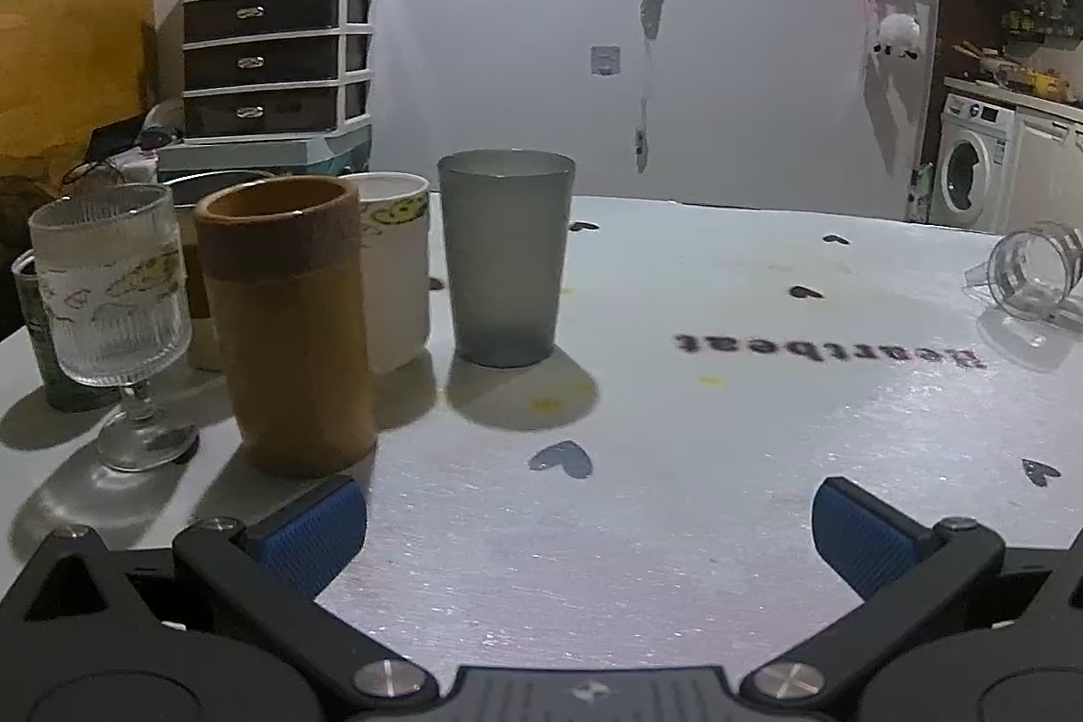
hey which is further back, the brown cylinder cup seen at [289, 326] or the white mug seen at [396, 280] white mug
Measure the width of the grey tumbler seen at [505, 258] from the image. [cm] 6.4
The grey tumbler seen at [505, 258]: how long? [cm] 12.4
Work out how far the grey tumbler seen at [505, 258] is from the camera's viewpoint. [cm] 34.8
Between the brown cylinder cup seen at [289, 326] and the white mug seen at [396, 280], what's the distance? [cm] 9.7
